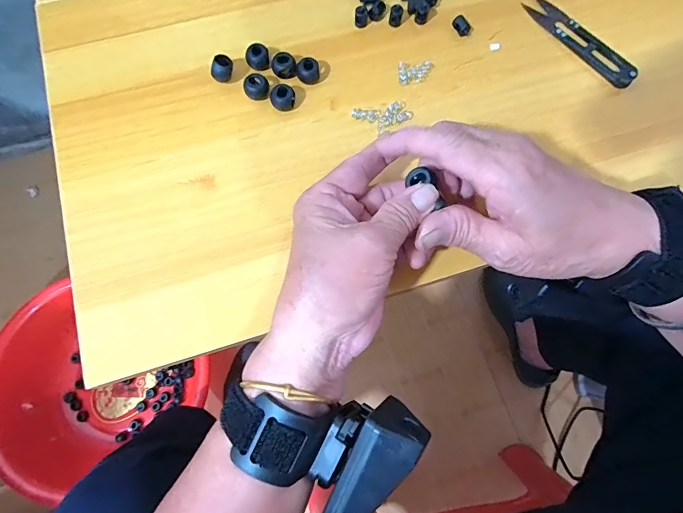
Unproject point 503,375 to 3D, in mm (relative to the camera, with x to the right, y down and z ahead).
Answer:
(289, 213, 700)

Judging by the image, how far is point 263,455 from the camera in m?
0.176

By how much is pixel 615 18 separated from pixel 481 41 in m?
0.103

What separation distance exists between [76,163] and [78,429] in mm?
584

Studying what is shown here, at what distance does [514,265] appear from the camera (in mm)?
201

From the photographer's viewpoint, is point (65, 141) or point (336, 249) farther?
point (65, 141)

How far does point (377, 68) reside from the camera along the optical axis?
0.960 ft

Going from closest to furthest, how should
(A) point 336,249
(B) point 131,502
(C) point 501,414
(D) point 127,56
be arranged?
(A) point 336,249 → (B) point 131,502 → (D) point 127,56 → (C) point 501,414

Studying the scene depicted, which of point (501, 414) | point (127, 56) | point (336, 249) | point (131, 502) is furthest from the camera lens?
point (501, 414)

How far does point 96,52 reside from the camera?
0.287 m

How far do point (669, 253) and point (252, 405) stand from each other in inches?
8.29

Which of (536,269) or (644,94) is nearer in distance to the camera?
(536,269)

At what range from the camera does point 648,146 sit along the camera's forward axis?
27.5cm

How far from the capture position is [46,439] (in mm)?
618

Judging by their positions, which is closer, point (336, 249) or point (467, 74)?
point (336, 249)

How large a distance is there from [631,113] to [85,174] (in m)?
0.384

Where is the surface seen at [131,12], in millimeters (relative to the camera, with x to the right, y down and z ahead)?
(-157, -182, 294)

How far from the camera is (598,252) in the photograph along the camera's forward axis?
0.187m

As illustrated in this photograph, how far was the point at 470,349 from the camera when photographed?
71.5 centimetres

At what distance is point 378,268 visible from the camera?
0.182 m

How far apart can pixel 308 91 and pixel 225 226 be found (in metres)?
0.116

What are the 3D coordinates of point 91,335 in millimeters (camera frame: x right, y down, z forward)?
(-149, 47, 233)

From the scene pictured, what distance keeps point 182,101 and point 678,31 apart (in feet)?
1.245
